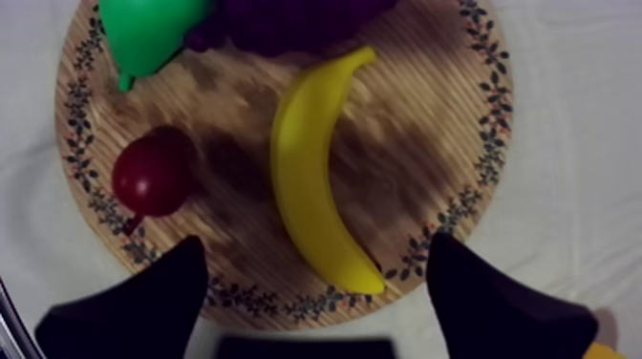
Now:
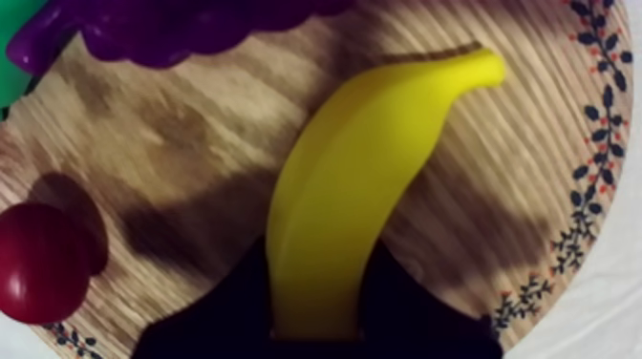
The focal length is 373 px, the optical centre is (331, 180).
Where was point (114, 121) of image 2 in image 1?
[217, 92]
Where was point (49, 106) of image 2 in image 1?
[169, 82]
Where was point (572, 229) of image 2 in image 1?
[486, 155]
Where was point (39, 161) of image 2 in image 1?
[153, 118]
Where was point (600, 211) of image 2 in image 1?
[503, 145]
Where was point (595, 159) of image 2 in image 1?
[492, 113]
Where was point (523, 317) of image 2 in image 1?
[465, 217]
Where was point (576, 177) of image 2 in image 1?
[481, 123]
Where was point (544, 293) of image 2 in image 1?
[476, 199]
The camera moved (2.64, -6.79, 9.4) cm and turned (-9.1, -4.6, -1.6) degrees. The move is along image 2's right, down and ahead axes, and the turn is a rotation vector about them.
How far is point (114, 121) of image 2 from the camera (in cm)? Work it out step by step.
In image 1: (217, 92)
Lens distortion: too large to triangulate
Estimated depth ≈ 11.4 cm
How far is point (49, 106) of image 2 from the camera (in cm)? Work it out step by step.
In image 1: (169, 82)
Lens distortion: too large to triangulate
Estimated depth ≈ 11.1 cm
